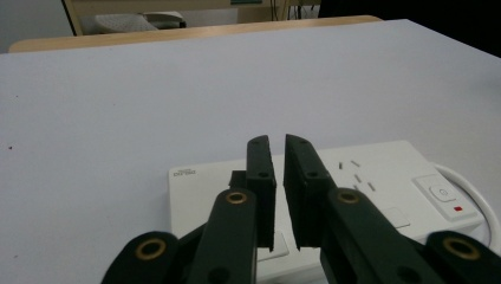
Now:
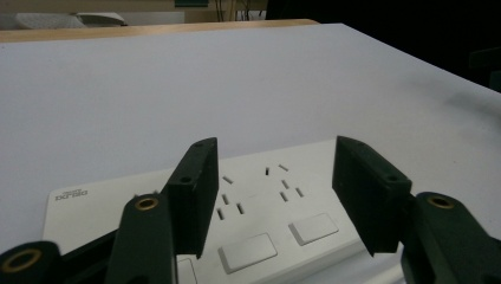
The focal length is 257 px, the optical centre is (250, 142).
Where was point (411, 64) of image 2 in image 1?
[488, 63]
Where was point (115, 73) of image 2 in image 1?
[195, 72]
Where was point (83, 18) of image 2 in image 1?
[148, 16]
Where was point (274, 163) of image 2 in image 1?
[347, 159]
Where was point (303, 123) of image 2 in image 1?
[367, 123]
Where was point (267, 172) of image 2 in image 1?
[340, 166]
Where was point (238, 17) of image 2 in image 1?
[290, 12]
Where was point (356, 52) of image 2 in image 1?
[422, 51]
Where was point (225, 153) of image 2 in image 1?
hidden
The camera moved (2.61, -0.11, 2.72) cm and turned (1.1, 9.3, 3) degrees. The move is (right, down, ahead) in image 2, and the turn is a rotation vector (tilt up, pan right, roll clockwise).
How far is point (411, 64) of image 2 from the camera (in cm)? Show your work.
Match in image 1: (488, 63)
Lens distortion: small
Corrected for the turn = (488, 63) rotated by (-1.1, -9.3, -3) degrees = (416, 68)
Shift in x = 416 − 411 = 5 px, too small to triangulate
Estimated depth ≈ 52.6 cm
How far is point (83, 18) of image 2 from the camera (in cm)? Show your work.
Match in image 1: (148, 16)
Lens distortion: small
Corrected for the turn = (148, 16) rotated by (-1.1, -9.3, -3) degrees = (90, 19)
Shift in x = 90 − 83 = 7 px, too small to triangulate
Estimated depth ≈ 158.9 cm
